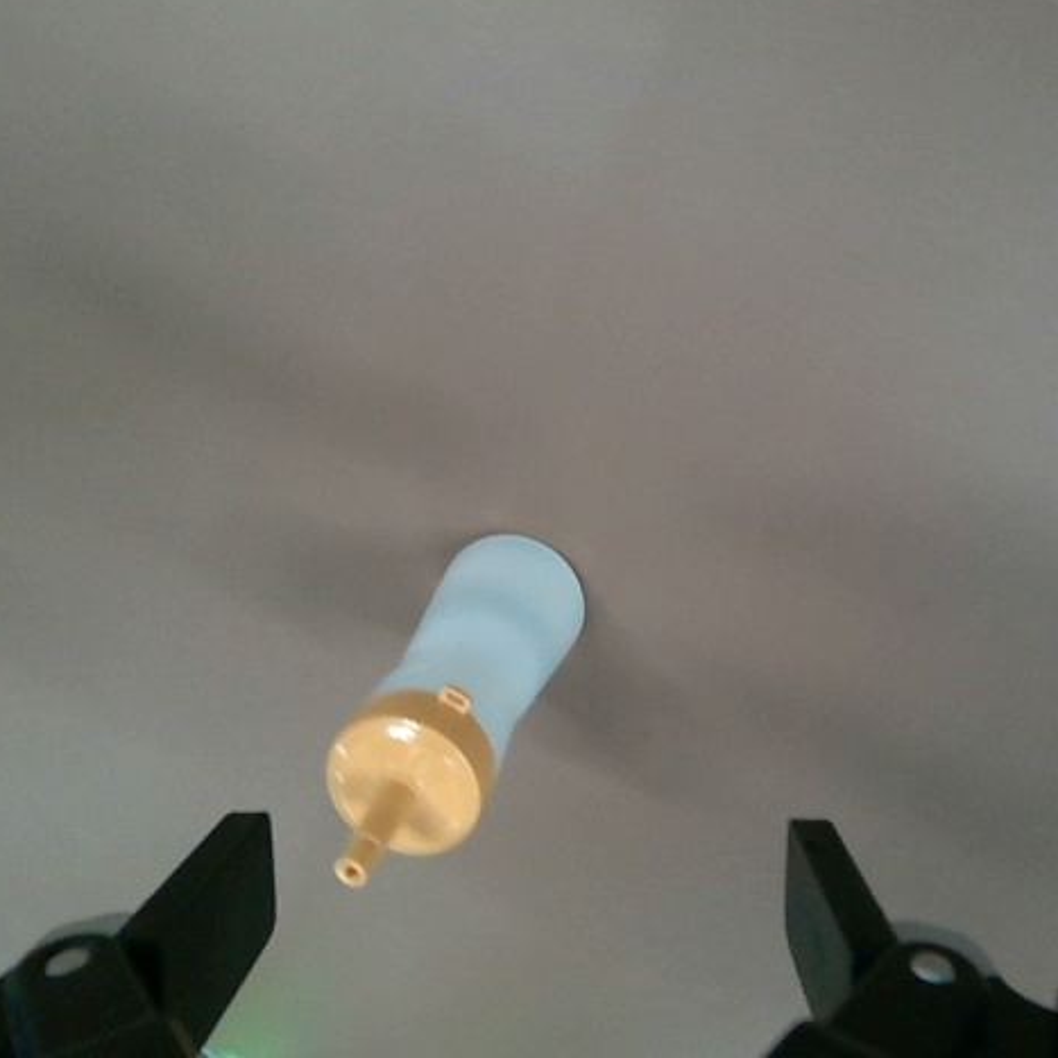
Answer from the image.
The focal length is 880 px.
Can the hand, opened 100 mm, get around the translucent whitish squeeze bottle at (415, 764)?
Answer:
yep
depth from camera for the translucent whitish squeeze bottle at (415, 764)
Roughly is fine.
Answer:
27 cm
